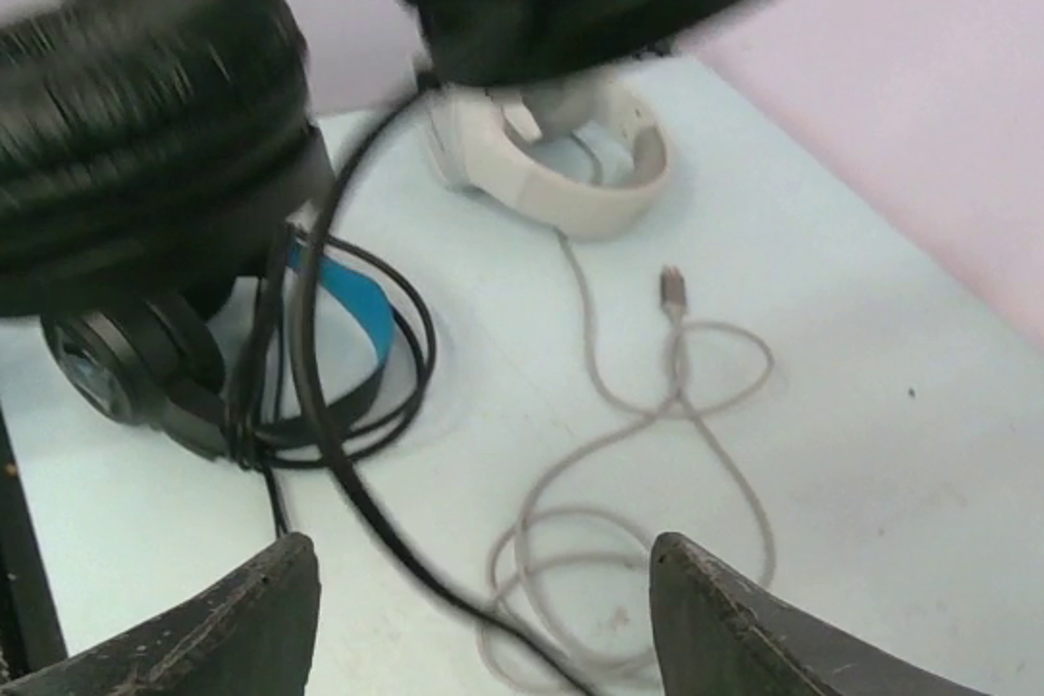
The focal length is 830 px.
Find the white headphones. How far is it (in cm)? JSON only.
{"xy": [486, 124], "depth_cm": 59.6}
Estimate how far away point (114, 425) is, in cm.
49.2
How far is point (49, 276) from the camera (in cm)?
11.7
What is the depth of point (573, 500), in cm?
50.1
